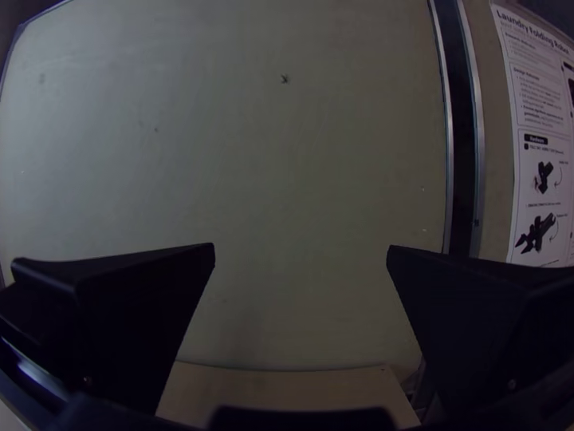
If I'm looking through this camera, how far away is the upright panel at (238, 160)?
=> 54.5 cm
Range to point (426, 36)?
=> 49.5 cm
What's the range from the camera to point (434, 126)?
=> 52.6 cm
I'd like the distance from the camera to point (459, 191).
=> 53.3 cm
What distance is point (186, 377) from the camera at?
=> 53.1 cm
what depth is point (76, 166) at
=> 55.3 cm
